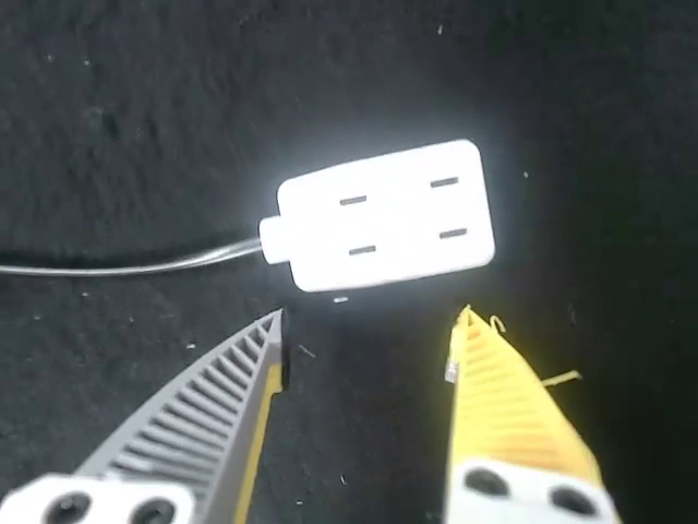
When you look at this photo, can you tell me which of the two, the white outlet block at (382, 218) or the surface at (228, 304), is positioned farther away from the camera that took it?

Probably the surface at (228, 304).

Tell me the distance from the viewpoint to the surface at (668, 406). No need to be exact.

Approximately 134 mm.

Compared with the surface at (425, 507), is the surface at (426, 241) closer to the camera?

Yes

Check whether the surface at (252, 405) lies at a greater depth than the surface at (304, 135).

No

Check whether the distance from the camera to the surface at (19, 323) exceeds 400 mm.

No

Compute the norm of the vector from the white outlet block at (382, 218) to the surface at (252, 405). No need to be exact.

About 52 mm.

how far is the surface at (425, 507) from the surface at (304, 135) in real life
No need to be exact.

Close to 109 mm.

